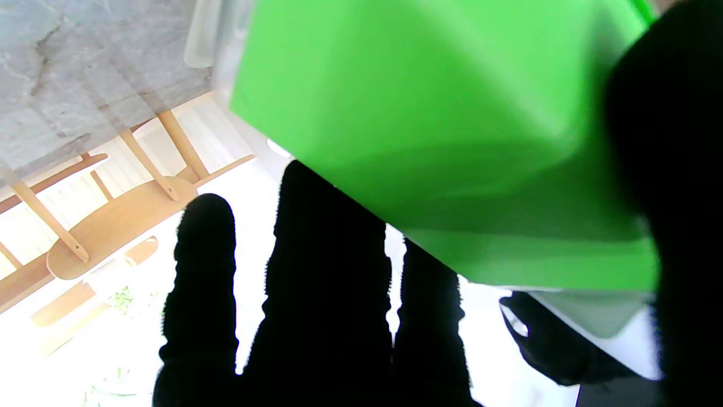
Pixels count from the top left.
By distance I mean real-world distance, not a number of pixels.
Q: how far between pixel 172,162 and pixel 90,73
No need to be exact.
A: My estimate is 0.19 metres.
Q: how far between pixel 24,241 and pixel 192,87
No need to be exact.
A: My estimate is 0.26 metres.
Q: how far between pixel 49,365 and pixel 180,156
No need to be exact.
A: My estimate is 0.27 metres.
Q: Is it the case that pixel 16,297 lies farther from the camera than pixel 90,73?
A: yes
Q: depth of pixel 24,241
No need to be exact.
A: It's about 0.34 metres away.
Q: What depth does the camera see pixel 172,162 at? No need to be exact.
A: Roughly 0.41 metres from the viewpoint.
